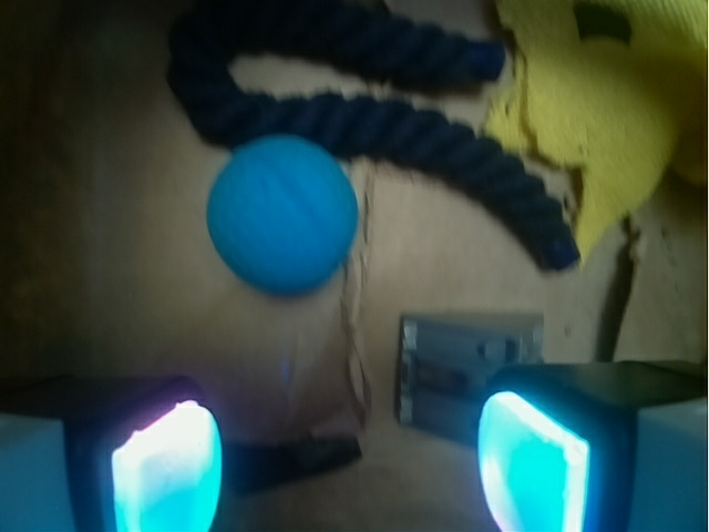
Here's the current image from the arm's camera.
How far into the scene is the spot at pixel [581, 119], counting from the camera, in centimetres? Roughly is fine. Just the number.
16

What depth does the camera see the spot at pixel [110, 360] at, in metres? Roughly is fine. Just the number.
0.15

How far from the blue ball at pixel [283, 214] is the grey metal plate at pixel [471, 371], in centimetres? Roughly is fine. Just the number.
10

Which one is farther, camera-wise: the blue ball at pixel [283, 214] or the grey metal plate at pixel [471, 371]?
grey metal plate

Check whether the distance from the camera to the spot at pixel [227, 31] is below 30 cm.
yes

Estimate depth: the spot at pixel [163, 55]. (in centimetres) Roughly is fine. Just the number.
14

